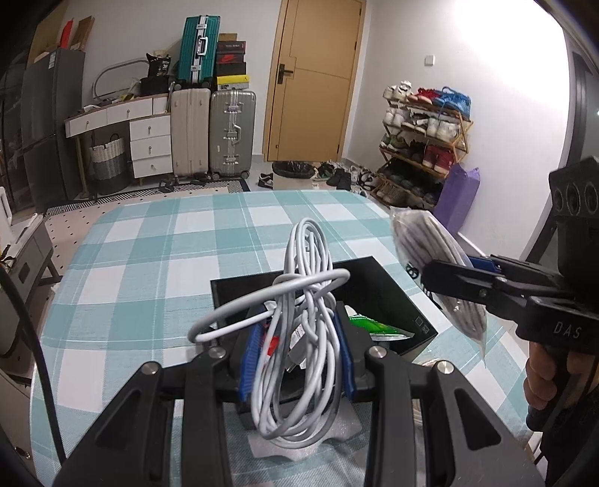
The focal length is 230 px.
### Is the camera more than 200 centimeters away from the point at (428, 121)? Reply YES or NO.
NO.

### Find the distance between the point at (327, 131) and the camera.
227.3 centimeters.

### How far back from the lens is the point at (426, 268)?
11.5 centimeters.

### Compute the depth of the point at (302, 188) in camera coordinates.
121.0 centimeters.

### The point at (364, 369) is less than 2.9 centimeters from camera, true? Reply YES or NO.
NO.

